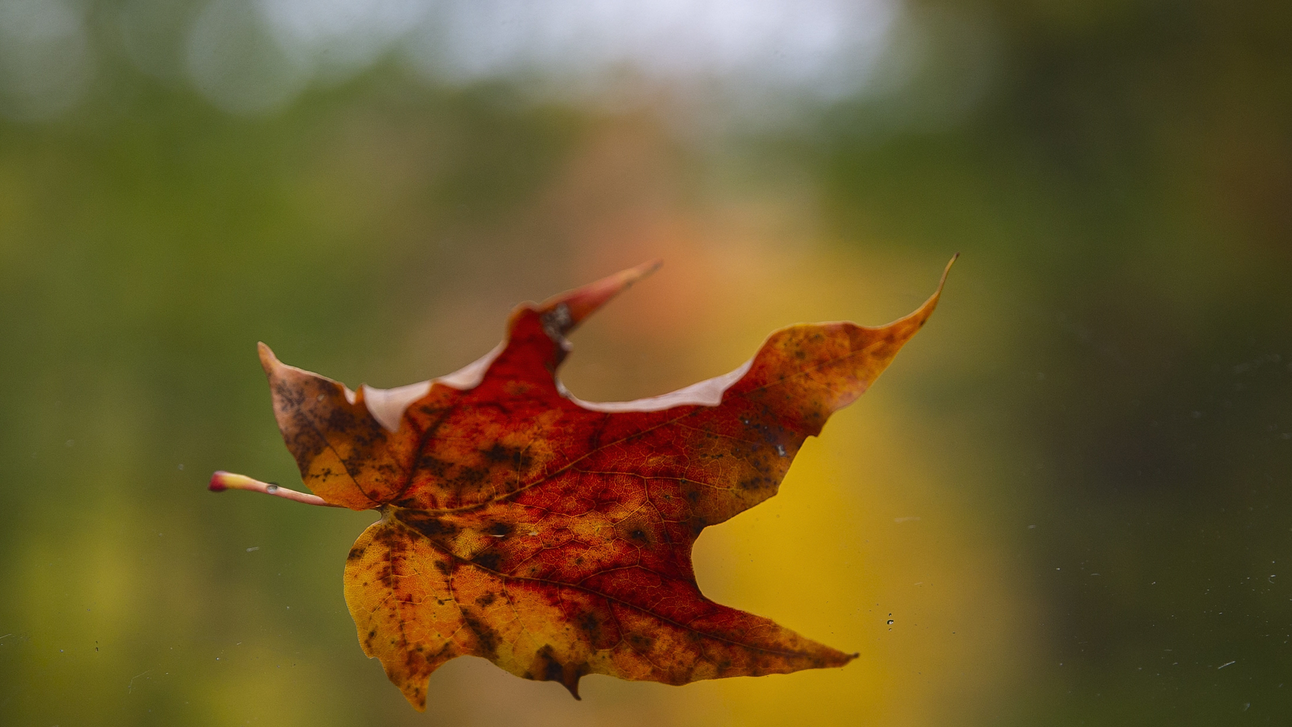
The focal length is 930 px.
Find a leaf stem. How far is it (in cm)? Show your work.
Position in the image: (261, 487)
Edges: (212, 477), (334, 506)
Size in pixels = √((334 - 212)² + (506 - 477)²) = 125 px
Real size ≈ 1.6 cm
Distance from the camera = focal length · real size / size in pixels = 930 · 1.6 / 125 = 11.9 cm
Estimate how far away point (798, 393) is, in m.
0.113
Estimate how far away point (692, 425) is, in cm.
12.2
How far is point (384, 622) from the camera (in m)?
0.138
